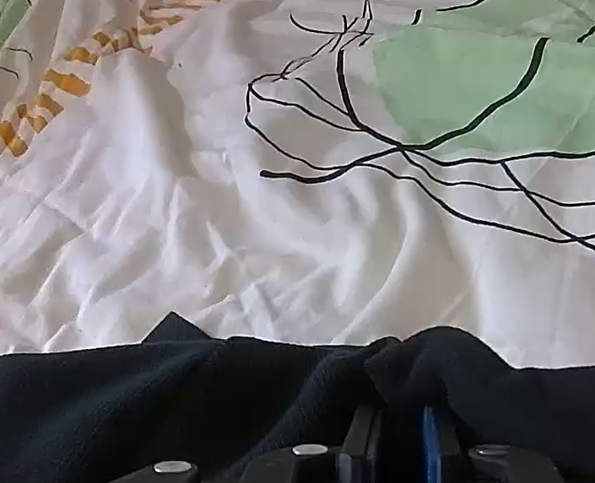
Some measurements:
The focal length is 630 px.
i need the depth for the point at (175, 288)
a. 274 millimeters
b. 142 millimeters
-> a. 274 millimeters
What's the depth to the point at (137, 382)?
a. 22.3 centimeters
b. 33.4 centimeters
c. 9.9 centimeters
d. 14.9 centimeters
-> d. 14.9 centimeters
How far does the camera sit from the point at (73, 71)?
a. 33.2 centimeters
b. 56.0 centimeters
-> b. 56.0 centimeters
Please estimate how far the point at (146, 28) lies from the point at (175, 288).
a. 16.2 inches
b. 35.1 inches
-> a. 16.2 inches
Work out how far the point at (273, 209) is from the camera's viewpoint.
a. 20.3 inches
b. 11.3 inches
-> b. 11.3 inches
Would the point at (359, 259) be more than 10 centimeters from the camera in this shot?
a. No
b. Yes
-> b. Yes
